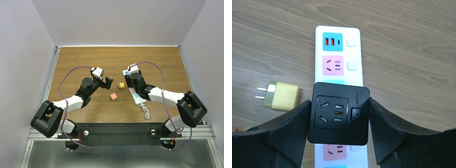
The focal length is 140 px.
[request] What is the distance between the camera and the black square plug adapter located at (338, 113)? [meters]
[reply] The distance between the lens and the black square plug adapter located at (338, 113) is 0.134 m.
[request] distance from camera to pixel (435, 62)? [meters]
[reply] In this image, the depth of pixel (435, 62) is roughly 0.299 m.
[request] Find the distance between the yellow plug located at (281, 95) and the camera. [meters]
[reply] Looking through the camera, the yellow plug located at (281, 95) is about 0.204 m away.
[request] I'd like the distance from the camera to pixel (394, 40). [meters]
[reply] The photo places pixel (394, 40) at a depth of 0.291 m.
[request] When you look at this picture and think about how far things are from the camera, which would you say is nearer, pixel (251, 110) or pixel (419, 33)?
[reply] Of pixel (251, 110) and pixel (419, 33), the camera is closer to pixel (251, 110).
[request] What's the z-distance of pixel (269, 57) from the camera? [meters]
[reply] The photo places pixel (269, 57) at a depth of 0.237 m.
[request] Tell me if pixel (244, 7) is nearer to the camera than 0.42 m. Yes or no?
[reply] yes
